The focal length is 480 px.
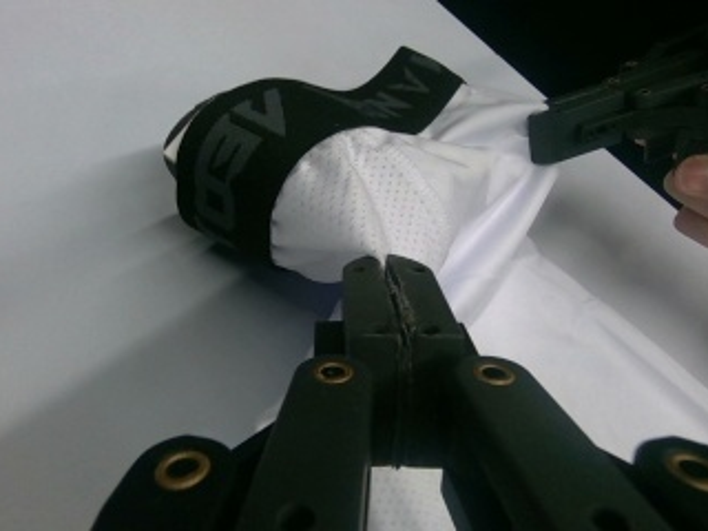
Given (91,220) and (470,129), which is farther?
(470,129)

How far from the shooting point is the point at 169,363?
0.445 ft

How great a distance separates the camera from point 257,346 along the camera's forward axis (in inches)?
6.00

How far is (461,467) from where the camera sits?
0.073m

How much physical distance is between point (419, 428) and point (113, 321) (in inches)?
3.78

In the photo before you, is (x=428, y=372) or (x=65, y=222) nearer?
(x=428, y=372)

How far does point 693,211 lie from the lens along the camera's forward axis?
25.9 cm

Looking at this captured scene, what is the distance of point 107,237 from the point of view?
0.487ft

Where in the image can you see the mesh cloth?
[370, 204]

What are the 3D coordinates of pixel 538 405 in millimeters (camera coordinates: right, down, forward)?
(25, 19, 66)

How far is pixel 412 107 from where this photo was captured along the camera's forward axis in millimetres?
215

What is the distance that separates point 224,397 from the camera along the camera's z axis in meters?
0.138

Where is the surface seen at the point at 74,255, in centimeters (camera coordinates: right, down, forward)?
(-8.4, -0.3, 14.0)

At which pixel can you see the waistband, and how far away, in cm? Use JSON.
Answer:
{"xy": [237, 142], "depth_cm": 12.7}

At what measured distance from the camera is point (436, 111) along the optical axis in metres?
0.214

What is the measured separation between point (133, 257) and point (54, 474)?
2.55 inches

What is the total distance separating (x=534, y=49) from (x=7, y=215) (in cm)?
46.5

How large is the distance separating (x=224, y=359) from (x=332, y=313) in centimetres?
3.9

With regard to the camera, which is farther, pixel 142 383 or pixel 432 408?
pixel 142 383
